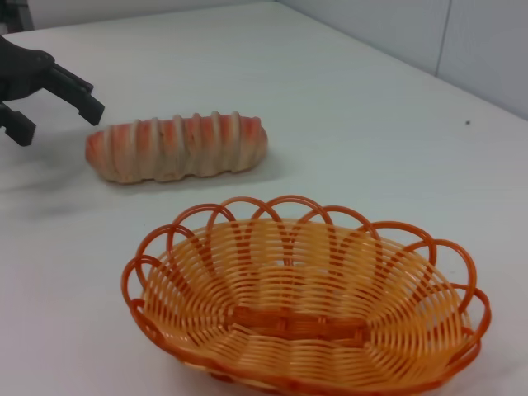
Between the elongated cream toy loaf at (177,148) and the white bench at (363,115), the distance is 21cm.
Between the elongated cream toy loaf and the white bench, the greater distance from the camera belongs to the white bench.
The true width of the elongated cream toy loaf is 5cm.
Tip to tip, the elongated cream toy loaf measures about 14cm.
